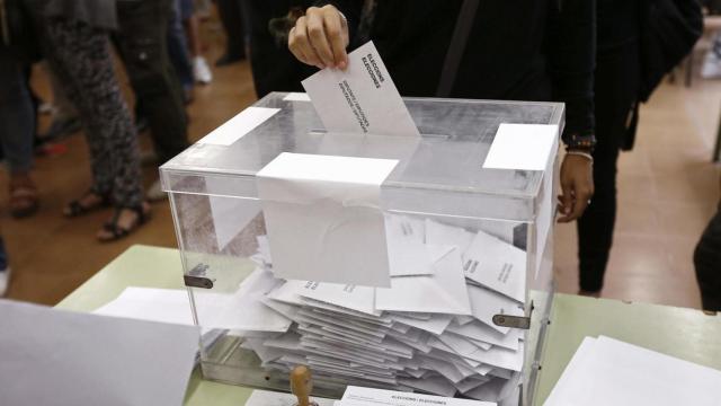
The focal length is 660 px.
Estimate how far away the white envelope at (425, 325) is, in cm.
74.3
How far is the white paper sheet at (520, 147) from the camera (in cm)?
72.0
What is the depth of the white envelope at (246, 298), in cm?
84.8
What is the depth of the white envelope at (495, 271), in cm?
80.8
